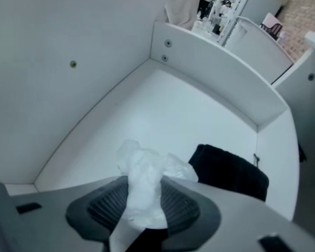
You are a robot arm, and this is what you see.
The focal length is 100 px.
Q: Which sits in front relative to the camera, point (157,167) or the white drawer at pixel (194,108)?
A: point (157,167)
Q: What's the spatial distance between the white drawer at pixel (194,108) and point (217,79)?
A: 7.5 cm
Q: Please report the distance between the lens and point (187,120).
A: 15.7 cm
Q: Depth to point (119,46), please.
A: 11.4 cm
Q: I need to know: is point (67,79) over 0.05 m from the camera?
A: yes
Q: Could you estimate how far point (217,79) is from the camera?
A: 16.7 cm
